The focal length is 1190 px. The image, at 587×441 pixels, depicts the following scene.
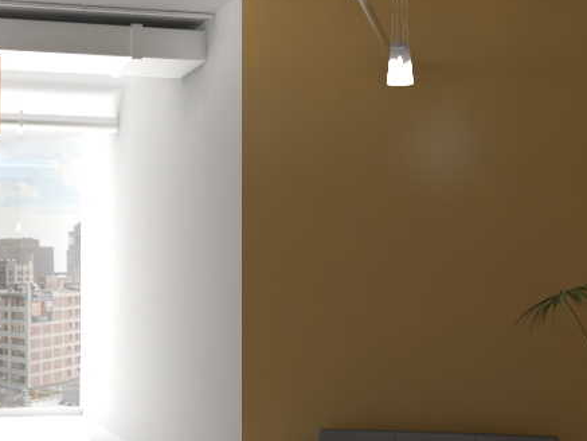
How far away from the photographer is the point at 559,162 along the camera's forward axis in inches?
390

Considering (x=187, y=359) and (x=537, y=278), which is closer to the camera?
(x=537, y=278)

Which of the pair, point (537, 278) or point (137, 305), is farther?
point (137, 305)

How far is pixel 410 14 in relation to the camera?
10197 mm

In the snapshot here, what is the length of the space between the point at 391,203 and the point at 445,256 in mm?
624

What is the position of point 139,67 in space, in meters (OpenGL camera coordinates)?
(-1.55, 1.53, -11.85)

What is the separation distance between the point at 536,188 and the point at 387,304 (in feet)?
5.05

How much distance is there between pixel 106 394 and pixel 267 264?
21.2ft

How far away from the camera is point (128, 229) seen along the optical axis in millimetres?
14839

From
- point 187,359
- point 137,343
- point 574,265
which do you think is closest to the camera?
point 574,265

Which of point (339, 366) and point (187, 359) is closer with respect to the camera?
point (339, 366)

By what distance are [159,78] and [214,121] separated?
7.85 ft

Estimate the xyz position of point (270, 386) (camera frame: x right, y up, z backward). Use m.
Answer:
(-0.20, -1.42, -10.22)

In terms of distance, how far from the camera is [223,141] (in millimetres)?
10918

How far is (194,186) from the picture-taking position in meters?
11.9

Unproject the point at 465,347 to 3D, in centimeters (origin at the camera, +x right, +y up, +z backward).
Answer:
(141, -105, -996)

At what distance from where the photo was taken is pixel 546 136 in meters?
9.94

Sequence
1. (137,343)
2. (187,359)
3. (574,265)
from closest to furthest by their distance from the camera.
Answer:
(574,265) → (187,359) → (137,343)

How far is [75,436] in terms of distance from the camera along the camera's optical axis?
15.2 m

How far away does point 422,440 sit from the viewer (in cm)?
960

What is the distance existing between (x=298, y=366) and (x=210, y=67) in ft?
10.1

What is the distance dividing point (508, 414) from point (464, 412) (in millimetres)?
352

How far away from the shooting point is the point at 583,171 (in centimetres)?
988
